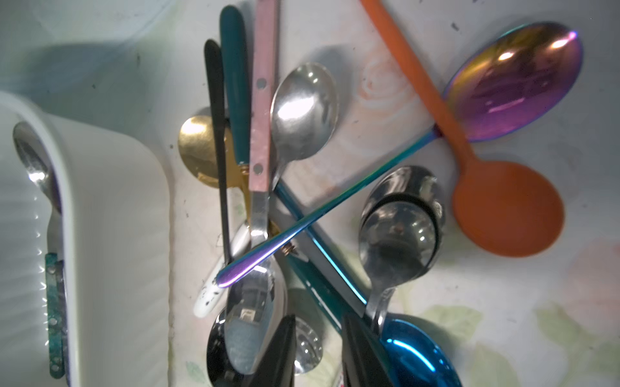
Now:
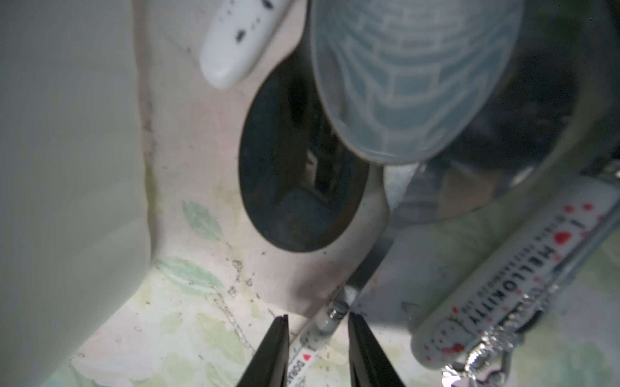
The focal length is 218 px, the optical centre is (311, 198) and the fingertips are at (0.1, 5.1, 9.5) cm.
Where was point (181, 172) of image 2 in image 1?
[185, 346]
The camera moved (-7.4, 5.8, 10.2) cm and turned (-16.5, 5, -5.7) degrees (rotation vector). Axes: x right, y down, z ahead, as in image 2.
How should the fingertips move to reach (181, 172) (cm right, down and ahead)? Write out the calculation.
Match in image 1: (185, 346)
Lens distortion: small, but non-square pixels can throw off triangulation
Depth by eye ~ 8.7 cm
Right of the camera = (x - centre x) * depth / focal length = (181 - 311) * 8.7 / 218 = -5.2 cm
Down from the camera = (y - centre y) * depth / focal length = (172 - 198) * 8.7 / 218 = -1.0 cm
Offset = (right, down, depth) - fingertips = (-5.2, -1.0, 8.7) - (0.1, 5.1, 9.5) = (-5.3, -6.1, -0.8) cm
Between the fingers? no
